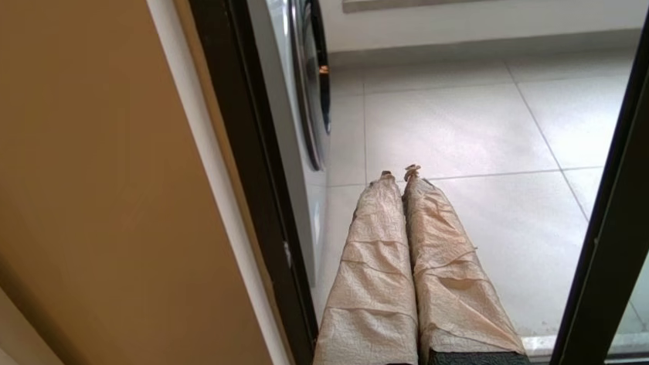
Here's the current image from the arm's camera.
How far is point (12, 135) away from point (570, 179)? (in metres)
Approximately 1.266 m.
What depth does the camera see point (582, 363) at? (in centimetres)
Somewhere near 81.7 cm.
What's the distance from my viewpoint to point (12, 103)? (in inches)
16.8 in.
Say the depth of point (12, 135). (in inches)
17.5 in from the camera.
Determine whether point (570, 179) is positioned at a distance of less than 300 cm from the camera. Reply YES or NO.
YES
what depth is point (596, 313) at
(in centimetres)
74.2 cm or so.
